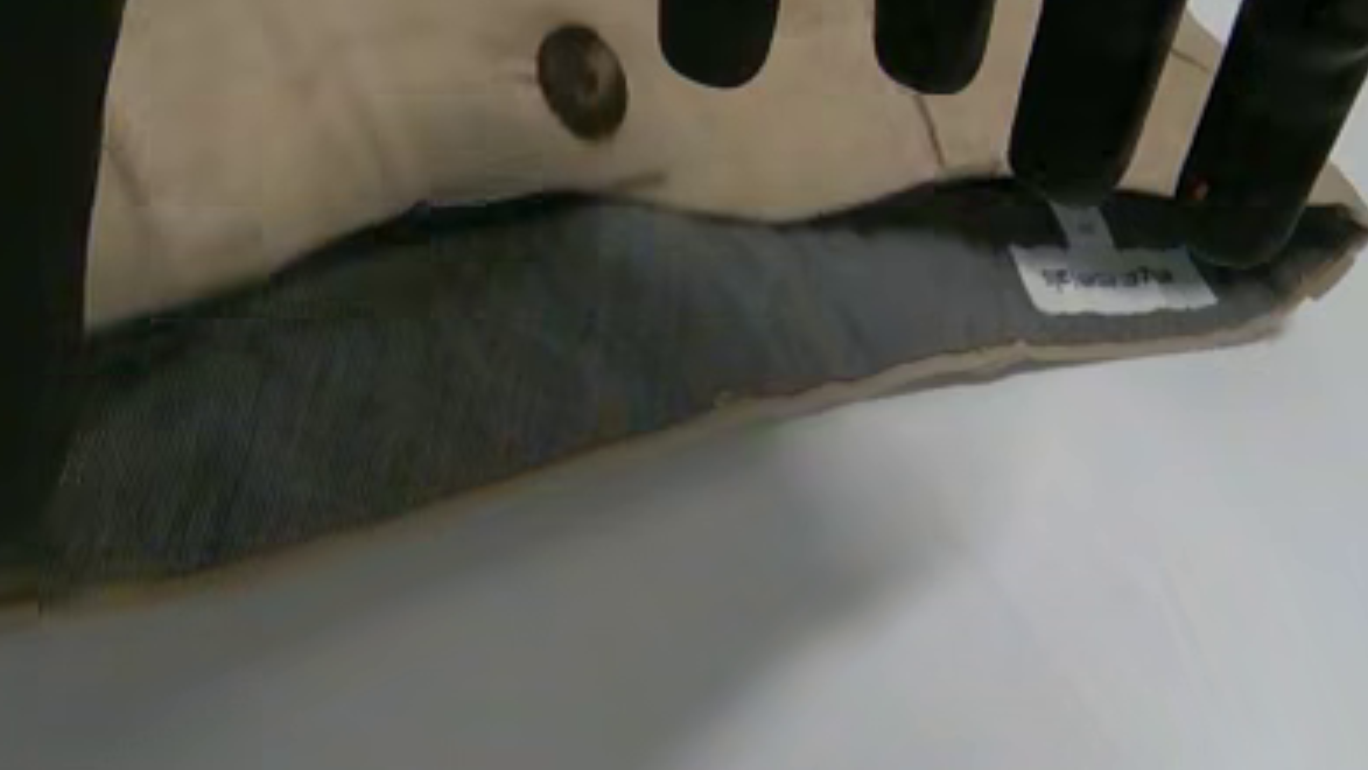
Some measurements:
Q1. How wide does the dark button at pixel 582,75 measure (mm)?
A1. 18 mm

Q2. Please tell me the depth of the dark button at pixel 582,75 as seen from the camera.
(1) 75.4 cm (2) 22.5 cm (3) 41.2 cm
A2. 2

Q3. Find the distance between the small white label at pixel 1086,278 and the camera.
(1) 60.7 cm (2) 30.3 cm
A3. 2

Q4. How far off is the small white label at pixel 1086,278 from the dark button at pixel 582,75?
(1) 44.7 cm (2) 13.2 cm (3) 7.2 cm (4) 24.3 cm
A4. 2

